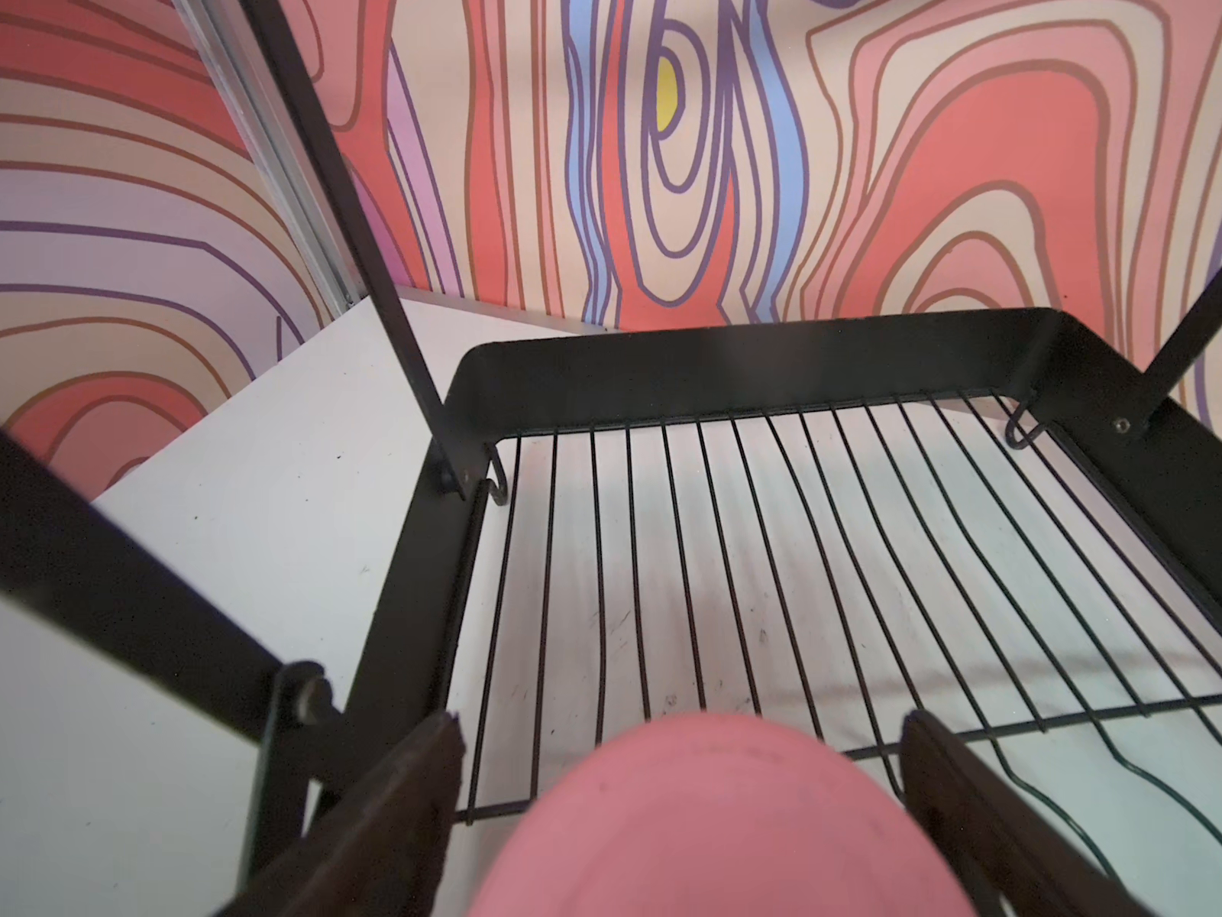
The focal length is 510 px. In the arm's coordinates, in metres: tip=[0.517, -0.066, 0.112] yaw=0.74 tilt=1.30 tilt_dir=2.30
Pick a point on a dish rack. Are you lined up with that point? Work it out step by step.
Dish rack: pixel (912, 536)
Where the gripper would land if it went straight down: (665, 854)
Offset right in the image ≈ 0.102 m
Offset up in the image ≈ 0.099 m
Image right, in the arm's axes = (cos(yaw), sin(yaw)) = (cos(0.74), sin(0.74)) = (0.738, 0.674)
Image up, in the arm's axes = (-sin(yaw), cos(yaw)) = (-0.674, 0.738)
Move = offset right × image right + offset up × image up = 0.102 × (0.738, 0.674) + 0.099 × (-0.674, 0.738) = (0.009, 0.142) m
Goal = tip + move = (0.517, -0.066) + (0.009, 0.142) = (0.526, 0.076) m
Length of the move = √(0.009² + 0.142²) = 0.142 m
Lined up (within 0.02 m)? 0.142 ≥ 0.02, so no
